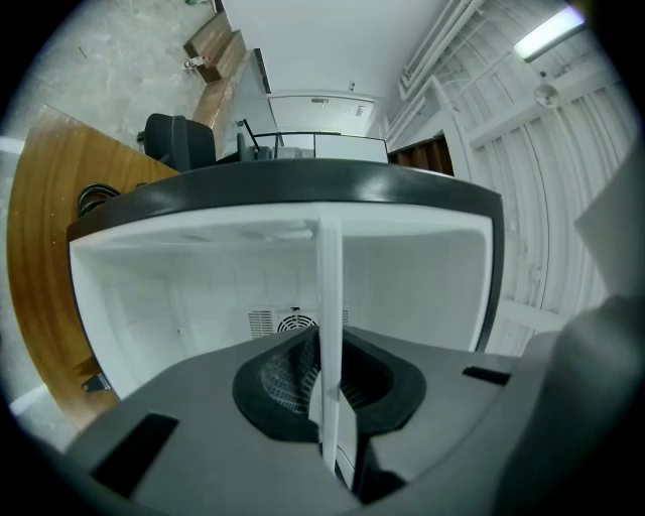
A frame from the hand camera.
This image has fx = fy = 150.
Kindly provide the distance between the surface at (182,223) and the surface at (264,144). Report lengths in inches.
94.3 in

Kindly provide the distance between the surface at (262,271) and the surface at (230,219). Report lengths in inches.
7.7 in

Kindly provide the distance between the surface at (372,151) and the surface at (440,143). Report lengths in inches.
35.2 in

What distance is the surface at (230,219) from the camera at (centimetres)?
7.1 cm

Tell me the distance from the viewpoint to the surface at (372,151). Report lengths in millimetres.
1474 mm

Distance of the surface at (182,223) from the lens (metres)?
0.068 m

